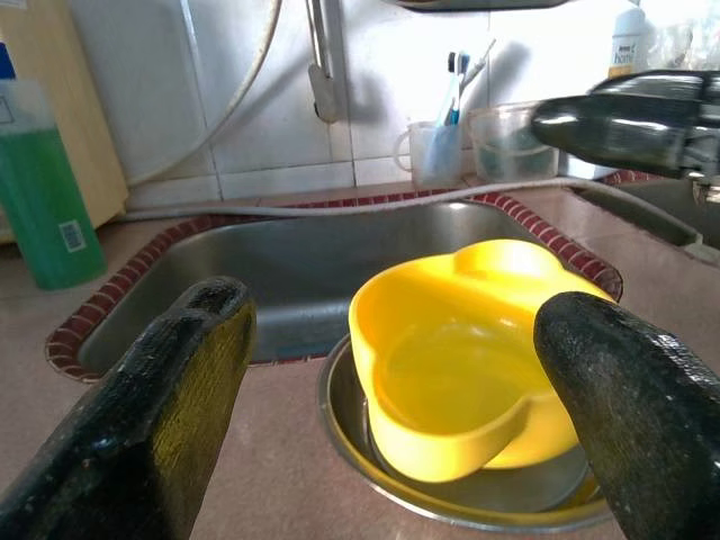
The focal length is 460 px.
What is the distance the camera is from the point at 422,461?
0.14 meters

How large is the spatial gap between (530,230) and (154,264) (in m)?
0.39

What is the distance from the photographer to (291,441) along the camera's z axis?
214 mm

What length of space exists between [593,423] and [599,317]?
0.02 metres

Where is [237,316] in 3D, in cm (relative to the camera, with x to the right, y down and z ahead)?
(-2.5, 1.0, 9.0)

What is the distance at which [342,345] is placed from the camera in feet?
0.75

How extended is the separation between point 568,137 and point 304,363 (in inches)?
7.25

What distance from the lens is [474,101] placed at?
617mm

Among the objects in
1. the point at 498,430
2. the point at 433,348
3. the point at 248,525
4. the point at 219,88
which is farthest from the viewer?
the point at 219,88

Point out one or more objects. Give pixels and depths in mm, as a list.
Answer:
- bowl (450, 370): 217 mm

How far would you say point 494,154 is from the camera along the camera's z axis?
53.7cm

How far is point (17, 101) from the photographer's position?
0.36 m

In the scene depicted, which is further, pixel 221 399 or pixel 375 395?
pixel 375 395

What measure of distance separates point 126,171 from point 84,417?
641mm

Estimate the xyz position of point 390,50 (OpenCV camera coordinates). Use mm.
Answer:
(33, -285, 584)

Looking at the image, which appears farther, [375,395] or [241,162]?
[241,162]

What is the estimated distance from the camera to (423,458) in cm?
13.5

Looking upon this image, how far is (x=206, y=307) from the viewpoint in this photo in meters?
0.09
